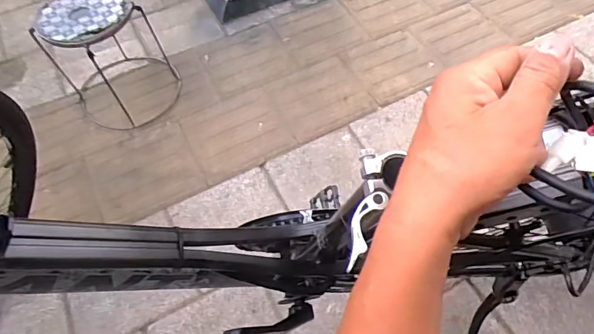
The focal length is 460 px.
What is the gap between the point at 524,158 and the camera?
0.241m

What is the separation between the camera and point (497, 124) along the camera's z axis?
0.792 ft

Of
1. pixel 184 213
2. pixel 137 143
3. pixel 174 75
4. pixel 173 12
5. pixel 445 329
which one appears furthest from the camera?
pixel 173 12

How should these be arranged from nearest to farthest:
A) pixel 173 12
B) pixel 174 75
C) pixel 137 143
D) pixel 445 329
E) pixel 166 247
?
1. pixel 166 247
2. pixel 445 329
3. pixel 137 143
4. pixel 174 75
5. pixel 173 12

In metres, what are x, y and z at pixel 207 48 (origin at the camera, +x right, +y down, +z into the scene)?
(-0.275, -0.370, 1.473)

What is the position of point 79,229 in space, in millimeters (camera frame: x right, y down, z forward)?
(-177, 51, 398)

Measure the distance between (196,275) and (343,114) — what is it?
30.69 inches

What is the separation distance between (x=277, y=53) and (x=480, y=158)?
125.4cm

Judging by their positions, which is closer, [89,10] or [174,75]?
[89,10]

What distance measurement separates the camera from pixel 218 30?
1.507 meters

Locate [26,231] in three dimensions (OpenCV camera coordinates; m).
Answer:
(-0.191, 0.046, 0.349)

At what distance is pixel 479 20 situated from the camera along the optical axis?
1399 millimetres

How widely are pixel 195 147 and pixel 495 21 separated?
3.249 ft

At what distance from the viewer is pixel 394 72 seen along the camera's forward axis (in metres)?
1.325

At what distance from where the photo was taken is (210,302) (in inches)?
39.17

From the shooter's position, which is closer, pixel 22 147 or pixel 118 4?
pixel 22 147

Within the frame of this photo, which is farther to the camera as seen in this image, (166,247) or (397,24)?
(397,24)

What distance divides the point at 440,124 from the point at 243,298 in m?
0.816

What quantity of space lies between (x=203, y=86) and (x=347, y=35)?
0.472m

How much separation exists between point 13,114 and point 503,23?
1307 millimetres

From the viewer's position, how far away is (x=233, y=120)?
1288mm

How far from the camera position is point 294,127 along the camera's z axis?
4.102ft

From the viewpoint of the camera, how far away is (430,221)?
0.244 metres
